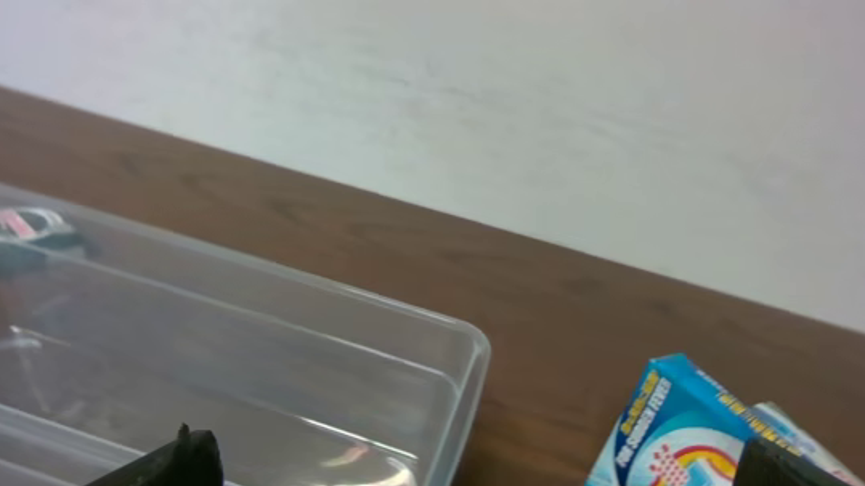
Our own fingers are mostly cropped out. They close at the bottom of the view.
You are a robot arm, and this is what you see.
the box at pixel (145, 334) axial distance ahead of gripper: 0.190 m
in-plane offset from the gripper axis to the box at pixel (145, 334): left 0.195 m / down 0.080 m
